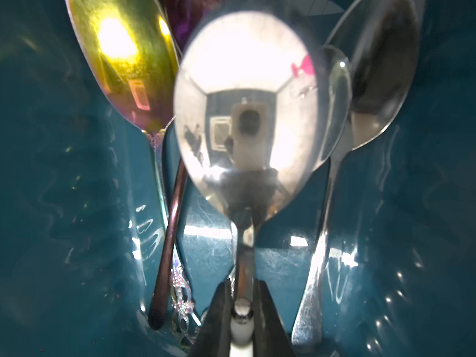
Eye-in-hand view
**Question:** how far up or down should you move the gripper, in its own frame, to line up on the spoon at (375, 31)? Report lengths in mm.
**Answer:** 99 millimeters up.

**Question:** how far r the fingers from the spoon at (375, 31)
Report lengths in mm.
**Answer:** Around 112 millimeters.

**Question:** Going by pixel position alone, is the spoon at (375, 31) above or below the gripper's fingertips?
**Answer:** Above.

